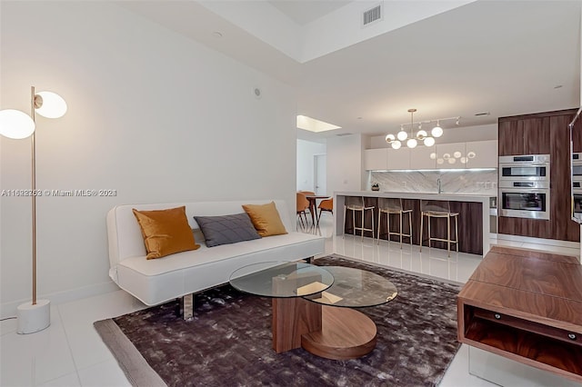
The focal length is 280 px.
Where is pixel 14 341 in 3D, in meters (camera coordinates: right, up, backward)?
(-1.86, -1.00, -1.91)

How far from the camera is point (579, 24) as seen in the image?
2689 mm

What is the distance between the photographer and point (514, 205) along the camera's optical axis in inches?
232

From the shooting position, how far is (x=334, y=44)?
3.34 meters

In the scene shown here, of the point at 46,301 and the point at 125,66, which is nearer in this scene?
the point at 46,301

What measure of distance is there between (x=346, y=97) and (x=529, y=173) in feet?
13.5

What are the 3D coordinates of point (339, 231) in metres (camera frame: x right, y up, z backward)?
(1.04, -0.80, -6.03)

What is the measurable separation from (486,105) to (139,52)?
5659 mm

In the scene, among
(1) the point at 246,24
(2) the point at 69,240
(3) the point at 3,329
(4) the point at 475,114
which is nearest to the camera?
(3) the point at 3,329

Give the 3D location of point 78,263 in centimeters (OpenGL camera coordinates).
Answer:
(-196, -65, -261)

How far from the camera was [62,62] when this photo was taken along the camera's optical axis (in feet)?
8.22

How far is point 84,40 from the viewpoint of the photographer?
2617 millimetres

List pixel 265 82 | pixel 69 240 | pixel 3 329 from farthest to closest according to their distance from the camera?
pixel 265 82 > pixel 69 240 > pixel 3 329

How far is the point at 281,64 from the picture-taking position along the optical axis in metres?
3.84

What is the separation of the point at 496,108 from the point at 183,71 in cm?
560

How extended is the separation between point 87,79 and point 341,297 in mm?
2938

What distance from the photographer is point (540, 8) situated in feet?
8.24

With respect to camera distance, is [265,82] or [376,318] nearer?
[376,318]

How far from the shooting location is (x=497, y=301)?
57.5 inches

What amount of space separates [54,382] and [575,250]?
7.31m

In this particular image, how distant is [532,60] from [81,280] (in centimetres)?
555

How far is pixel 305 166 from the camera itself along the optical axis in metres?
10.8

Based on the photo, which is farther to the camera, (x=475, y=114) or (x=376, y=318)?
(x=475, y=114)
